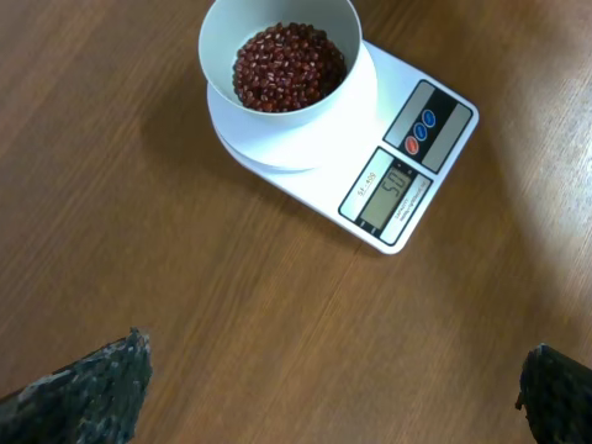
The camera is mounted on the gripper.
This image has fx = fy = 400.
forward reach from the jaw tips to the red button (centimeters) = 26.7
required lateral move for the white scale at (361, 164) = right
finger-to-bowl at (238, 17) gap (centimeters) = 31.0
the red button L-R distance from jaws (centimeters; use signs: + is left) = -5.9
